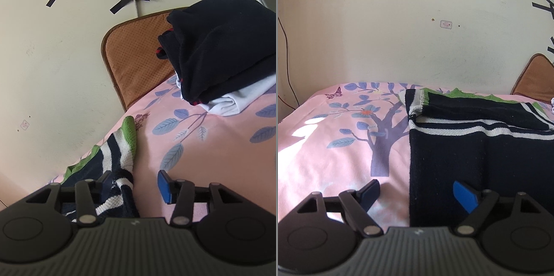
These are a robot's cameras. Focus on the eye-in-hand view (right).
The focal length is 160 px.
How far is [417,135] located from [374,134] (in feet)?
0.22

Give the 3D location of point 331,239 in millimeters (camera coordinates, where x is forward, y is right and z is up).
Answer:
(46, -34, -40)

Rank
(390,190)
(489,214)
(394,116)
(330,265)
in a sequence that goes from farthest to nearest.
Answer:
1. (394,116)
2. (390,190)
3. (489,214)
4. (330,265)

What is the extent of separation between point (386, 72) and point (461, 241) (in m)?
0.48

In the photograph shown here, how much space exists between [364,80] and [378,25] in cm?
17.9

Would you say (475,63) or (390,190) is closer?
(390,190)

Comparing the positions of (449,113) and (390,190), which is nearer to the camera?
(390,190)

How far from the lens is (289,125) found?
0.27m

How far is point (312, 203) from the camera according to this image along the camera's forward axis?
0.08 m

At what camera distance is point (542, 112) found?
345 millimetres

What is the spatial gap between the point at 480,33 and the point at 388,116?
1.279 ft

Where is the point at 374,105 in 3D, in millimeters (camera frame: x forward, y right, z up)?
(357, -97, 77)

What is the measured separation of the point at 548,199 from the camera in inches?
5.35

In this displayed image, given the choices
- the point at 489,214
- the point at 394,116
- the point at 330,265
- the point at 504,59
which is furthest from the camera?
the point at 504,59

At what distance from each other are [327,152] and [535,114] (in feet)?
1.55

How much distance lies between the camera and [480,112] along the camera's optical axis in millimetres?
284

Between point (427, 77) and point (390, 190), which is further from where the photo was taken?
point (427, 77)

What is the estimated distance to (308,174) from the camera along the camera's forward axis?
0.540 feet

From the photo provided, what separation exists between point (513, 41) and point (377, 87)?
1.595ft

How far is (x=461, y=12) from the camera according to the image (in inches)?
13.73

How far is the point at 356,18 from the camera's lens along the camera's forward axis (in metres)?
0.34

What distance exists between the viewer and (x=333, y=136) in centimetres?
23.7

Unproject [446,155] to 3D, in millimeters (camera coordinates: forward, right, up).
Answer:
(202, 40, -22)
